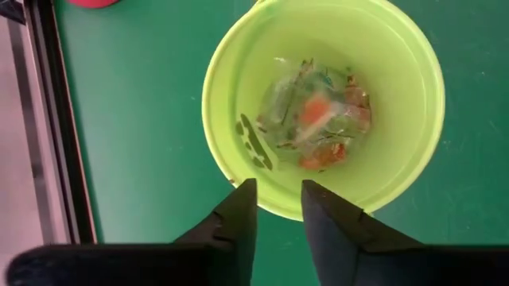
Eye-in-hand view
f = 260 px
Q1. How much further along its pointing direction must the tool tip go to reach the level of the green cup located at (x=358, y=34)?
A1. ~4.1 in

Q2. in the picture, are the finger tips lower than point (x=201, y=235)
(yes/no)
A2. no

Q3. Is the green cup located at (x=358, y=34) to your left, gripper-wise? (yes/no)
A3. no

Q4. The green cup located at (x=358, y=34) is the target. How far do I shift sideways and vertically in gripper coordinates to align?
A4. 2.4 in to the right; 2.7 in up

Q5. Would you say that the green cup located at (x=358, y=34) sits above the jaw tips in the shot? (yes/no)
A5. yes

